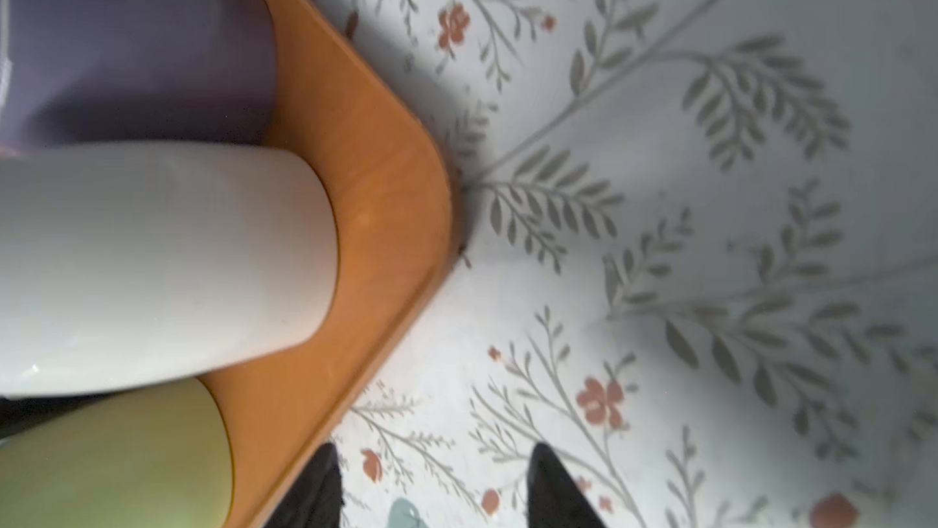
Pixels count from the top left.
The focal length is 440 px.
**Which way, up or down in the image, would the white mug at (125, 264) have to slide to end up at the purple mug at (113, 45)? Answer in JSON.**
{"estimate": "up"}

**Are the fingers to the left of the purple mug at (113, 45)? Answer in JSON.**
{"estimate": false}

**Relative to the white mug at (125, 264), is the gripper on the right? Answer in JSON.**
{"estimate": true}

